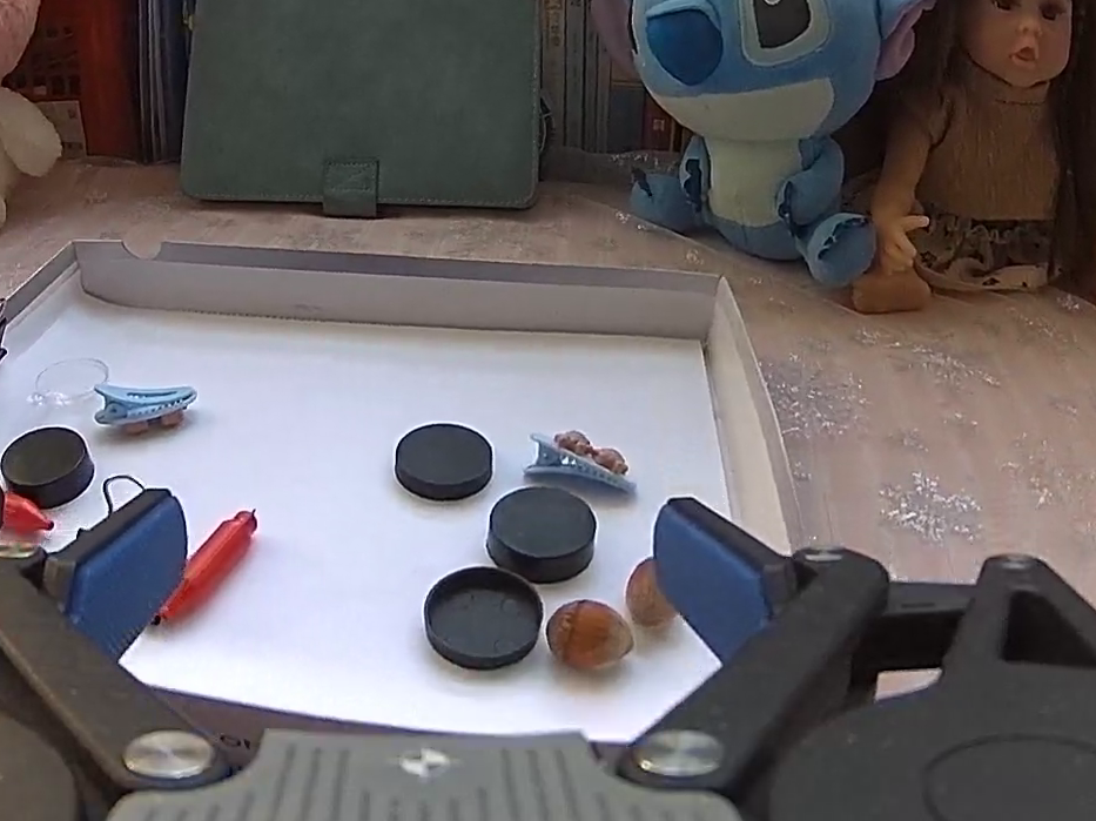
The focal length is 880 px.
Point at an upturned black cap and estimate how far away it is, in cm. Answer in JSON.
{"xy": [482, 614], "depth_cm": 23.8}
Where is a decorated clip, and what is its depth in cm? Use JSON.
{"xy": [580, 462], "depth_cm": 28.6}
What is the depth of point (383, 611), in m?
0.247
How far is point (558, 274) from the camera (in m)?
0.369
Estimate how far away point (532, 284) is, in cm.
37.1
